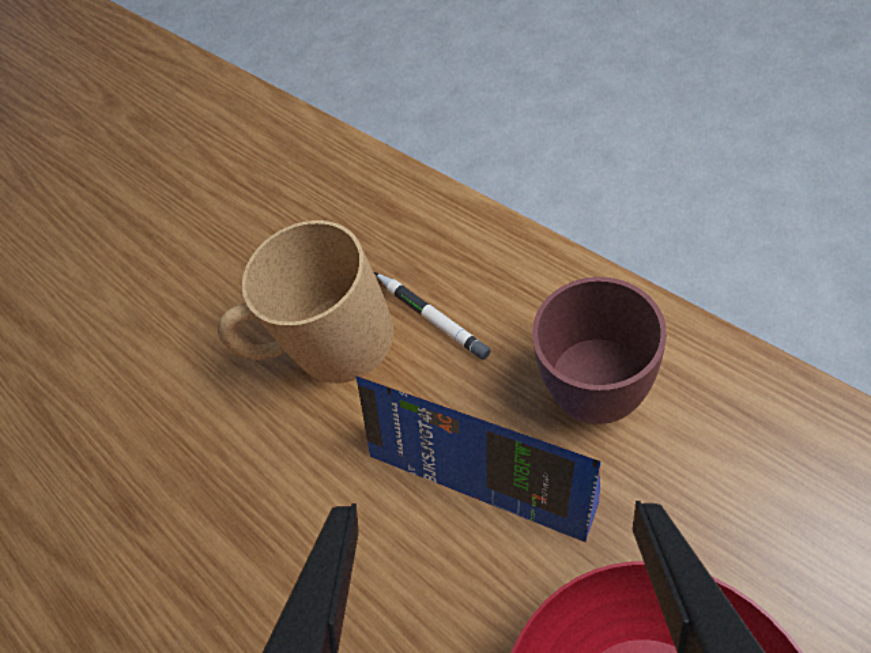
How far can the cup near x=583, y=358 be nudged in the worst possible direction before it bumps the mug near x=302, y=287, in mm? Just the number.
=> 99
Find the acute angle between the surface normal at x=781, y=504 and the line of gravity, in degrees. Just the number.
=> 0
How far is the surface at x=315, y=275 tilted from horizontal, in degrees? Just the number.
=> 88
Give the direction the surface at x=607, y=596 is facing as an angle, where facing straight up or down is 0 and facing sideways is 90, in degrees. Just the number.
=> 58
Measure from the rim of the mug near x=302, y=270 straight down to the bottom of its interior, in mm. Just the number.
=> 76
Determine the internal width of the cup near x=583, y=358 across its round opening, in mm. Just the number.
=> 63
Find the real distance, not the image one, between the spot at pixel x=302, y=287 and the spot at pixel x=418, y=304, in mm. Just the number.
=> 79
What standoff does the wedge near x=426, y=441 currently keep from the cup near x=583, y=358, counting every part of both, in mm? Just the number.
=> 35
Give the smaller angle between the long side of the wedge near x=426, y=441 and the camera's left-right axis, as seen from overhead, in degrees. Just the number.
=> 25
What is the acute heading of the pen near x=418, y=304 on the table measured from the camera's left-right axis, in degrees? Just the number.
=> 44
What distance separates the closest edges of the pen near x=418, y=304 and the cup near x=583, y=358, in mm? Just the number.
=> 38
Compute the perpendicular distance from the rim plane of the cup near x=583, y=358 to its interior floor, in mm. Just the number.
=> 56
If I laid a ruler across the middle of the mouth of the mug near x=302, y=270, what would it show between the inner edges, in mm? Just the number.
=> 70
